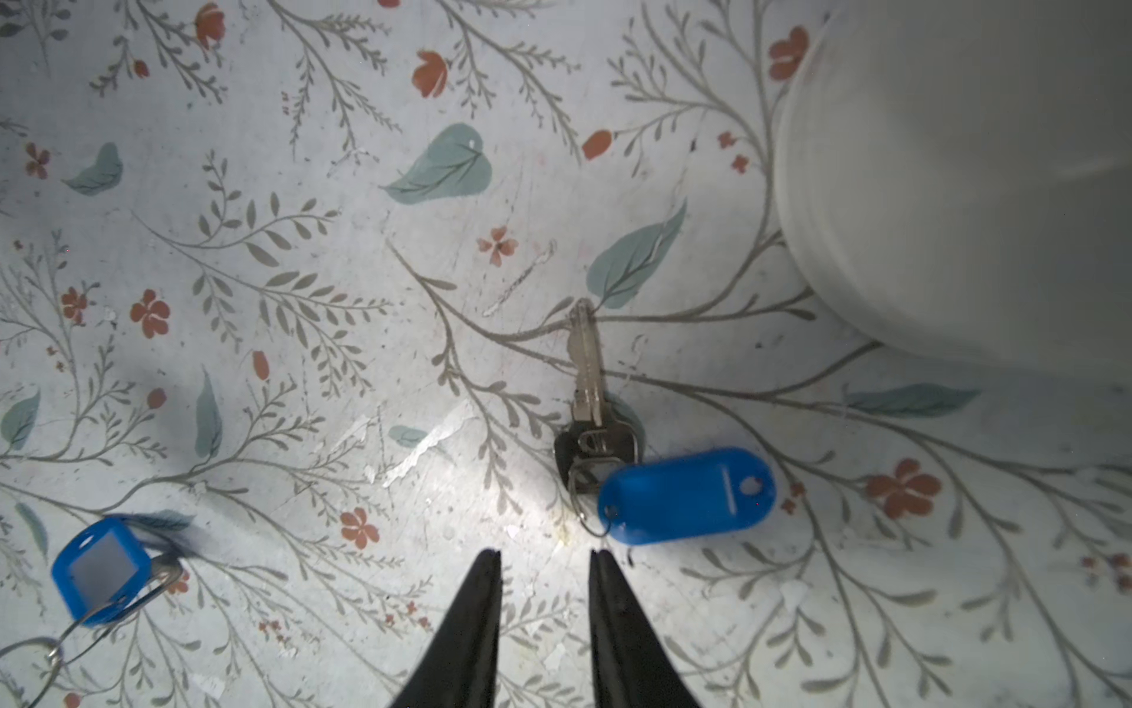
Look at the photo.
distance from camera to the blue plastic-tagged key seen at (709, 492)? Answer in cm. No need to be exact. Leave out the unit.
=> 11
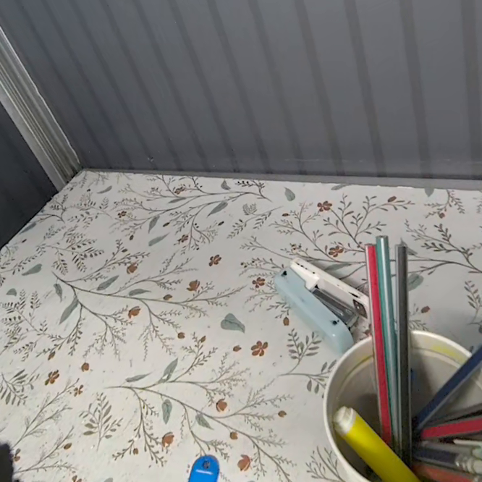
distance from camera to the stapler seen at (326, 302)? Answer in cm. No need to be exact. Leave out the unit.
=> 46
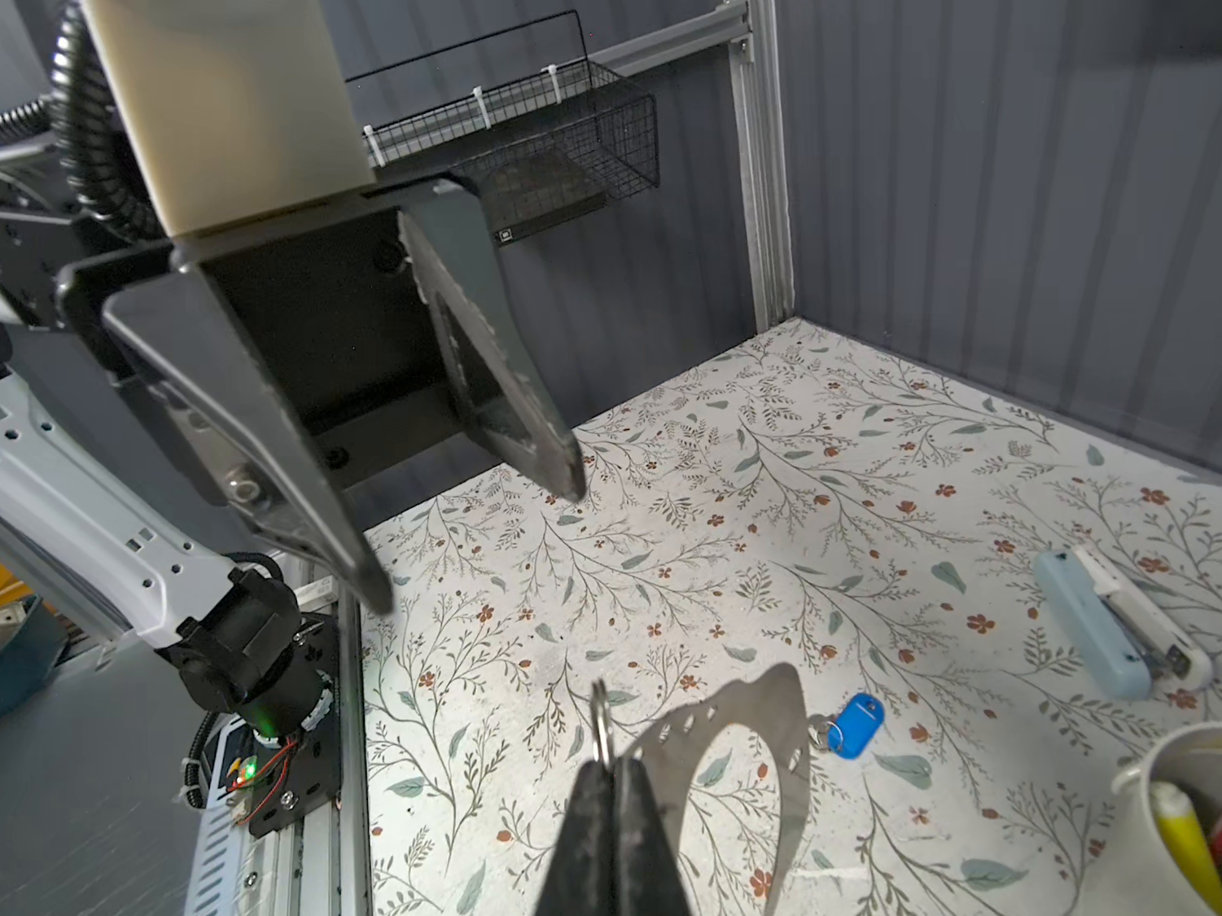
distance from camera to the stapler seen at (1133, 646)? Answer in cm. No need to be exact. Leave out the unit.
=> 34
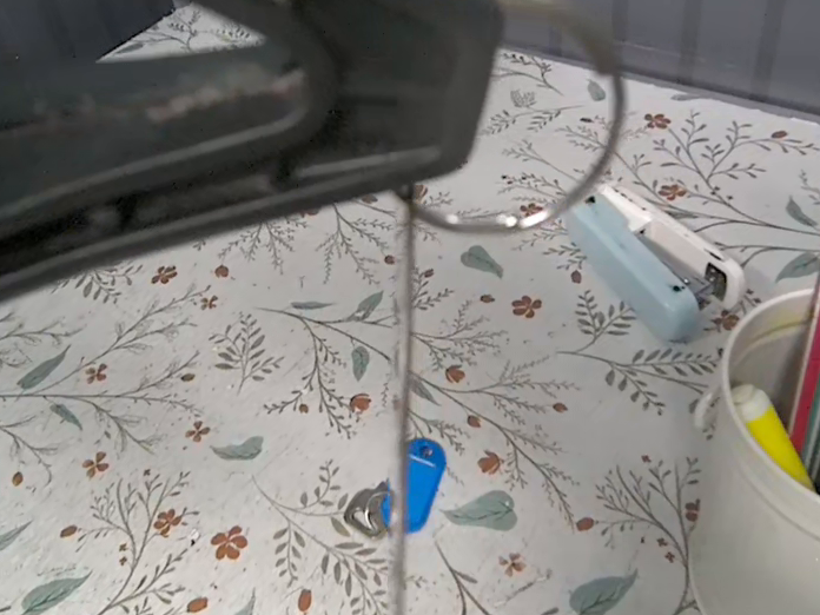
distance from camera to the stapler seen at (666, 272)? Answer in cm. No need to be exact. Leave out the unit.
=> 42
